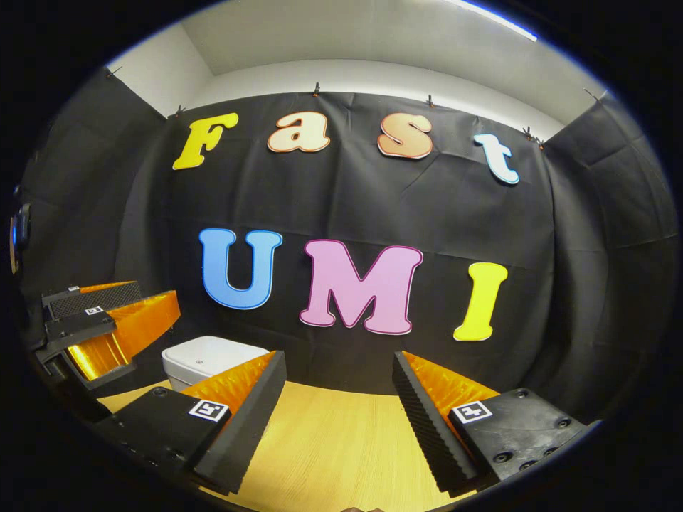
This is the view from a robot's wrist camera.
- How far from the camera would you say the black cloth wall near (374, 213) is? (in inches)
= 27.7
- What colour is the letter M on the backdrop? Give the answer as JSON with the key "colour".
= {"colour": "pink"}
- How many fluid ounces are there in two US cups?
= There are 16 US fluid ounces in two US cups.
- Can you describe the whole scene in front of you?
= A black cloth backdrop hangs behind a light wooden surface, with colourful letters on it spelling "Fast UMI". Two black and orange gripper fingers with small square markers reach in from the bottom, and another similar gripper is at the left. A white object with rounded corners sits on the surface towards the left.
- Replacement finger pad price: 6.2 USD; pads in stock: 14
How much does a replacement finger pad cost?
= A replacement finger pad costs 6.2 USD.
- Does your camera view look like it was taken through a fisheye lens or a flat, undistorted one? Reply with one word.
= Fisheye
